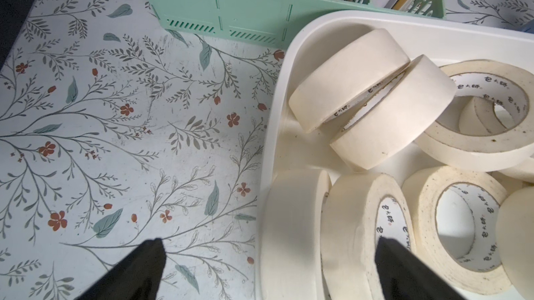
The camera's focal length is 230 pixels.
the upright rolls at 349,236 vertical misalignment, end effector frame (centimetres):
6 down
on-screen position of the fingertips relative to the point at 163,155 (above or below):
below
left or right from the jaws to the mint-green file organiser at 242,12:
left
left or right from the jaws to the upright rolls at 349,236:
right
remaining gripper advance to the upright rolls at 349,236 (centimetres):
5
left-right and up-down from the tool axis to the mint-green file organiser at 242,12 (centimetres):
3 to the left, then 8 up
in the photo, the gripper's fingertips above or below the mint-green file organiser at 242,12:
below
